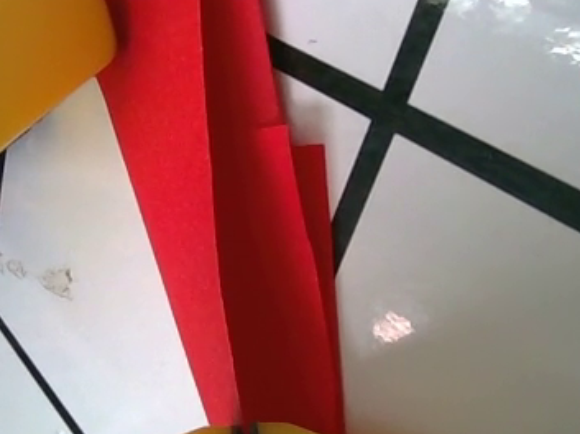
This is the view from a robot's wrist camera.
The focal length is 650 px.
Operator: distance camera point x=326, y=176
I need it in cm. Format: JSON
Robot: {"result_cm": 9.1}
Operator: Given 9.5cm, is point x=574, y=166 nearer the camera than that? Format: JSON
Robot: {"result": true}
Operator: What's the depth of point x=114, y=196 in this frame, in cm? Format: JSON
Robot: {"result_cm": 12.7}
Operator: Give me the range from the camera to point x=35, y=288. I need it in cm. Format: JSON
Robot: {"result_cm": 15.5}
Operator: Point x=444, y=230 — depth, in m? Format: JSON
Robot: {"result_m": 0.080}
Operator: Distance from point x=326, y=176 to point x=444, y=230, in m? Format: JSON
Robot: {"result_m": 0.019}
